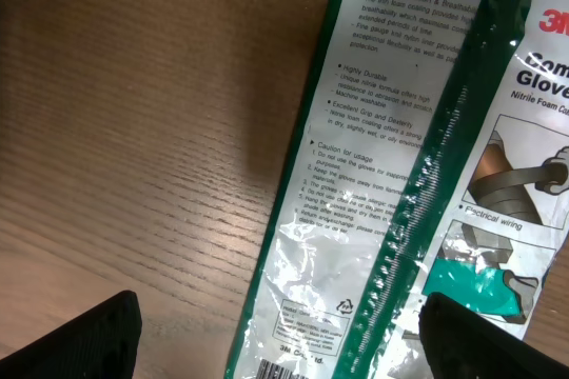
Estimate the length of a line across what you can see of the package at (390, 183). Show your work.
True size ~ 12.6 cm
Edge pixels: (289, 155), (567, 233)
Apparent size = sqrt((567 - 289)**2 + (233 - 155)**2) = 289 px
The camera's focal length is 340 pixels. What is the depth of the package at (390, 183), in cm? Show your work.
Distance from the camera = focal length * true size / apparent size = 340 * 12.6 / 289 = 14.8 cm
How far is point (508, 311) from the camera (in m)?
0.154
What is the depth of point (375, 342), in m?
0.167
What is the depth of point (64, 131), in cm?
17.0
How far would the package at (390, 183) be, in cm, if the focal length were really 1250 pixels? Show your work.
Distance from the camera = focal length * true size / apparent size = 1250 * 12.6 / 289 = 54.5 cm
